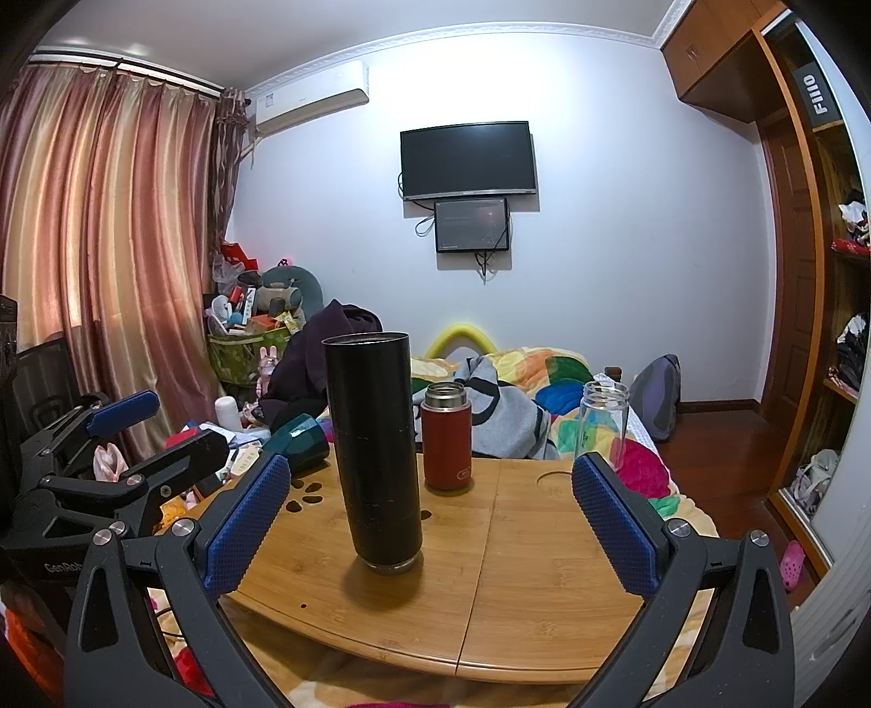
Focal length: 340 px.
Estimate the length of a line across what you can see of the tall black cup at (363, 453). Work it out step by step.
Actual size ≈ 5.9 cm
Edge pixels: (336, 456), (415, 450)
Size in the image = √((415 − 336)² + (456 − 450)²) = 79 px
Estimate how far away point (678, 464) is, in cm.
127.6
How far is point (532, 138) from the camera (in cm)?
150.9
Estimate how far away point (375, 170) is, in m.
1.764
